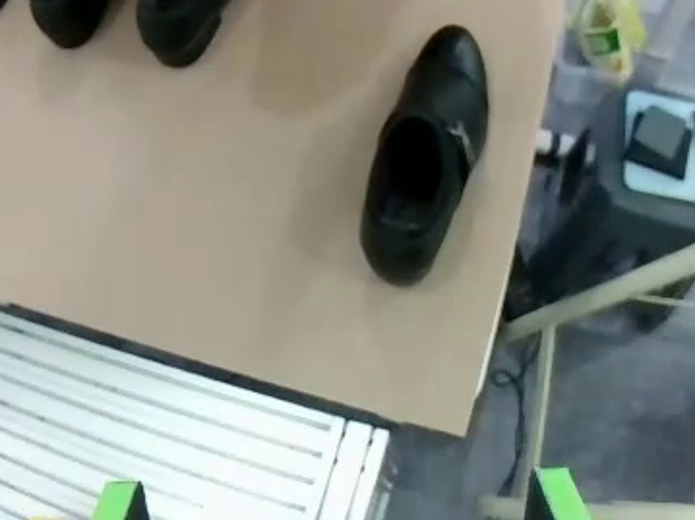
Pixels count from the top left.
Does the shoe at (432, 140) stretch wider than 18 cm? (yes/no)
no
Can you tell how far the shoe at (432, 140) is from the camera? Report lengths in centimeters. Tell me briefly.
Approximately 60.2 cm.
